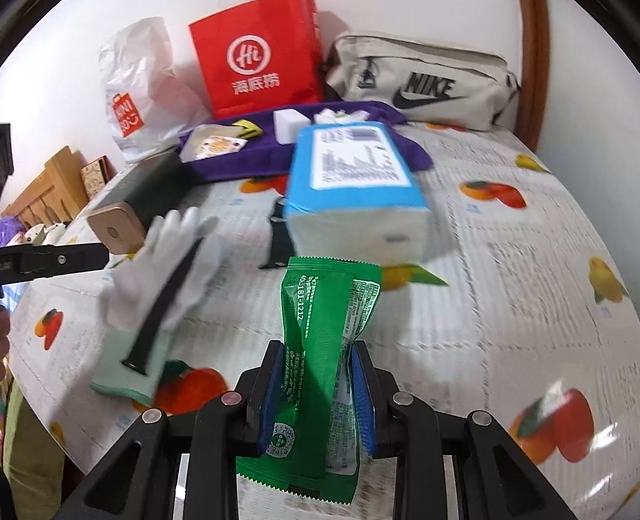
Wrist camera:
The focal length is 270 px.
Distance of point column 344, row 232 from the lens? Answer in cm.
Along the camera's viewing axis, point column 344, row 232 is 16.5 cm out.
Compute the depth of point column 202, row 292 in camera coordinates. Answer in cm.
The camera is separated from point column 202, row 292 by 19.1 cm.
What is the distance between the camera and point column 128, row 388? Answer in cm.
Point column 128, row 388 has a depth from the camera of 13.1 cm.
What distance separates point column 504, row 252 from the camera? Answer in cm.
Looking through the camera, point column 504, row 252 is about 18.3 cm away.
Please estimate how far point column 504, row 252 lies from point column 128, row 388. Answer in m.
The distance from point column 504, row 252 to point column 128, row 388 is 0.305 m.
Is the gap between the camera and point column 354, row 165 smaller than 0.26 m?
Yes
